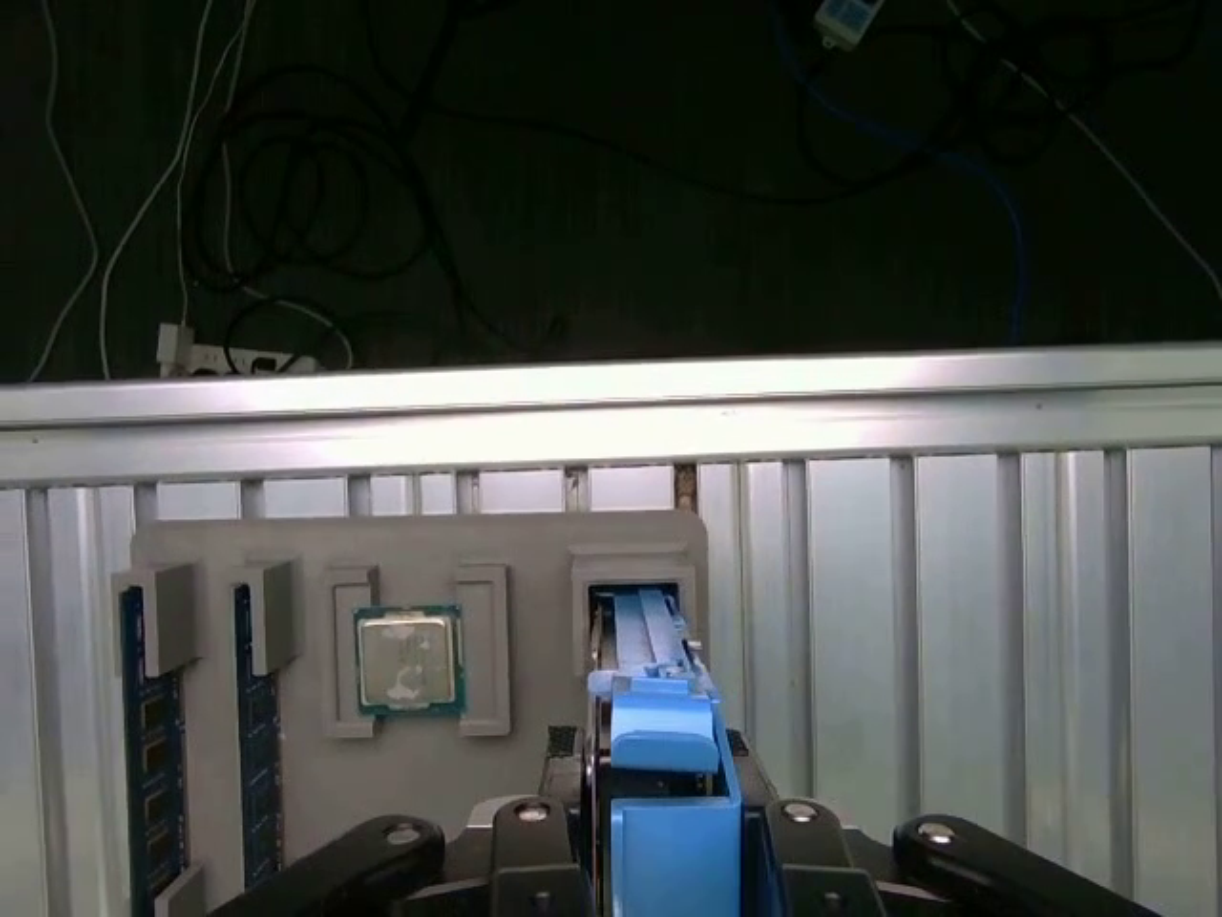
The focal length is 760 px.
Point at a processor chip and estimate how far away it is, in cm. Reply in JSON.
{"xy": [409, 673], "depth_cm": 25.9}
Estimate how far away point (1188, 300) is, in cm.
111.4
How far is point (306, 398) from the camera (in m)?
0.275
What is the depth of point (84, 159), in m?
1.112
